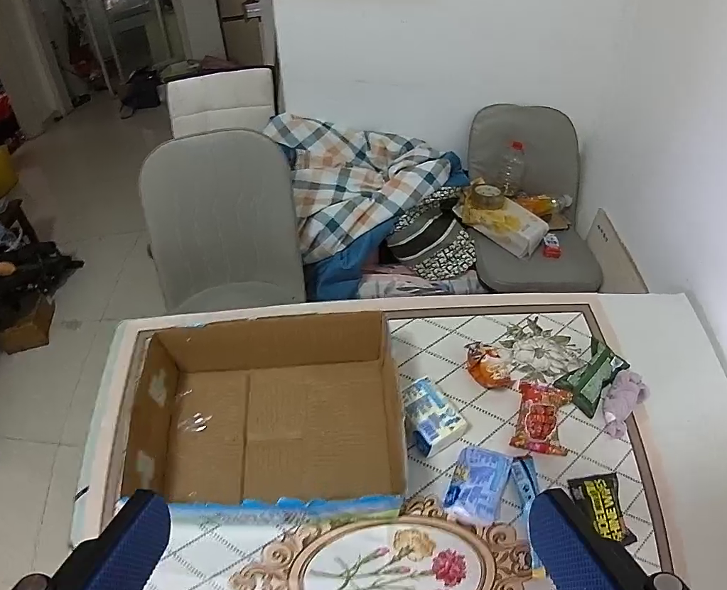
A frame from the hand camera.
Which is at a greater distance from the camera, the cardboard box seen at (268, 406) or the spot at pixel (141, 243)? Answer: The spot at pixel (141, 243) sits farther back.
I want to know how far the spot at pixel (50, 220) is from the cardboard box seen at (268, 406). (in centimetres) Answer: Roughly 257 centimetres.
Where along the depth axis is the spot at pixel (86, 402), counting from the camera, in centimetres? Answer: 138 centimetres, roughly.
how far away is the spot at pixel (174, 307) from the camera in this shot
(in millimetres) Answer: 1121 millimetres.
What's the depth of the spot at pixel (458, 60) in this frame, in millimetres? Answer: Estimated at 1147 millimetres.
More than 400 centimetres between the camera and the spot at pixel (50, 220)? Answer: Nope.
